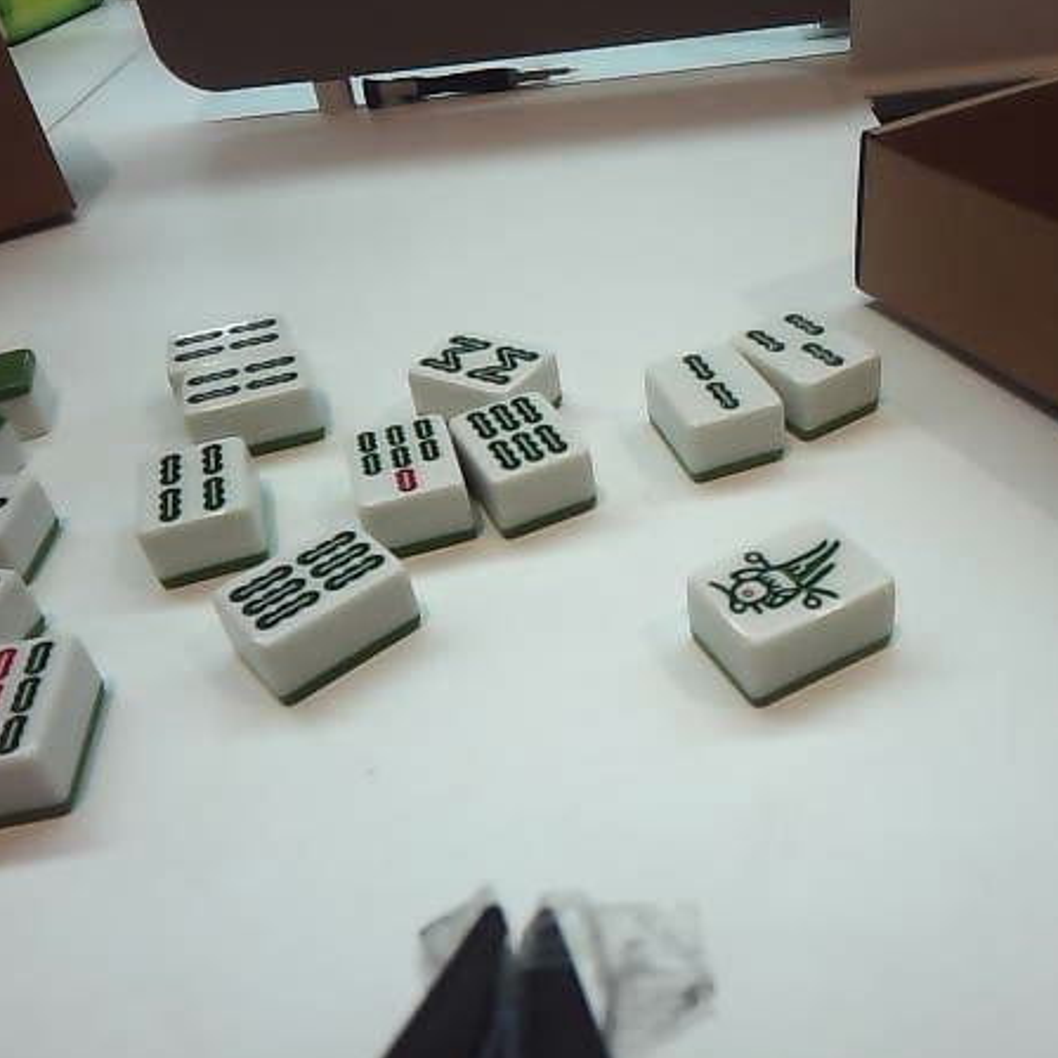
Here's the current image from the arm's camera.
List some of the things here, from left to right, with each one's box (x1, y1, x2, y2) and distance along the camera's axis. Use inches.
- white mahjong tile: [137, 437, 269, 588]; 12.6 in
- white mahjong tile: [165, 314, 295, 392]; 15.8 in
- white mahjong tile: [177, 350, 326, 456]; 14.6 in
- white mahjong tile: [213, 529, 420, 704]; 10.8 in
- white mahjong tile: [350, 416, 477, 557]; 12.4 in
- black screwdriver: [364, 66, 572, 109]; 27.3 in
- white mahjong tile: [409, 335, 562, 418]; 14.5 in
- white mahjong tile: [449, 394, 595, 538]; 12.5 in
- white mahjong tile: [645, 347, 784, 482]; 13.1 in
- white mahjong tile: [687, 522, 895, 704]; 10.2 in
- white mahjong tile: [732, 314, 881, 439]; 13.5 in

